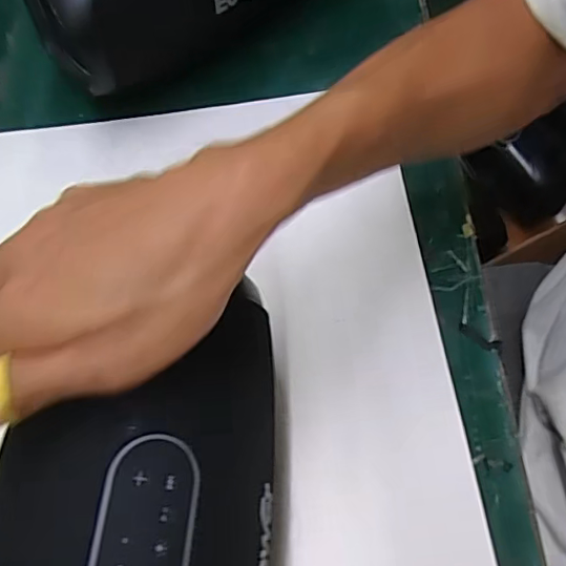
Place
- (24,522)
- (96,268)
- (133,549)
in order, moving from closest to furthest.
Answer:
(96,268)
(133,549)
(24,522)

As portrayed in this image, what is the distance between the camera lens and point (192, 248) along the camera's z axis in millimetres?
225

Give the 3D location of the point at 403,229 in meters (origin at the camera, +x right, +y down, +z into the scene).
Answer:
(0.083, -0.038, 0.399)

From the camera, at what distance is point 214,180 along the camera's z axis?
0.235 metres

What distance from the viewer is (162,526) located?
0.817 feet

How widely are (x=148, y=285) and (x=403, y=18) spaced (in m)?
0.409

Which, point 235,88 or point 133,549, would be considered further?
point 235,88

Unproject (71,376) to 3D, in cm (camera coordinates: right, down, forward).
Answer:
(-7.9, 3.4, 22.5)

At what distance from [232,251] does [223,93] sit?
0.287 m

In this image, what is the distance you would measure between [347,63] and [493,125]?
211 millimetres

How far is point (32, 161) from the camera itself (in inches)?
18.60

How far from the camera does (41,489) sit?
1.110 feet

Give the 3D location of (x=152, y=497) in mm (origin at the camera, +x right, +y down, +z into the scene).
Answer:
(-53, 86, 252)

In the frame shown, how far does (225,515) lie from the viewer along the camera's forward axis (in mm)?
341

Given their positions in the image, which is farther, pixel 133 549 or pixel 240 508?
pixel 240 508

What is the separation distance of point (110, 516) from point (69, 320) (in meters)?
0.083

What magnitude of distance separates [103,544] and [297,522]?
0.146 m

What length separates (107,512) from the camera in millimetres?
246

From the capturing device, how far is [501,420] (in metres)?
0.369

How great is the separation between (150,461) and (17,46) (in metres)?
0.433

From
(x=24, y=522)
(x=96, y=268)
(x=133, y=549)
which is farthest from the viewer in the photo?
(x=24, y=522)

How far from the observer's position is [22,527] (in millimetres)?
334

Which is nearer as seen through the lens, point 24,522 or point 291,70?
point 24,522
